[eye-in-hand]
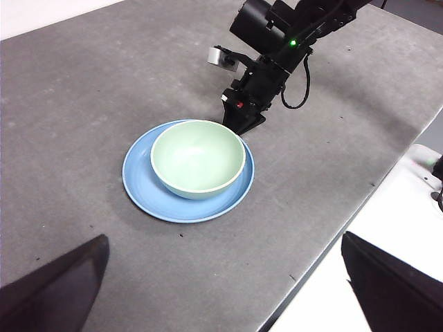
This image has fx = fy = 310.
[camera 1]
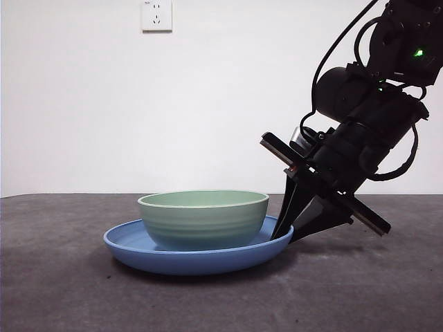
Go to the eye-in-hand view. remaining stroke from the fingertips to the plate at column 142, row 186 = 32.8 centimetres
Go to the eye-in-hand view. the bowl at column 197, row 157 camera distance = 51.6 centimetres
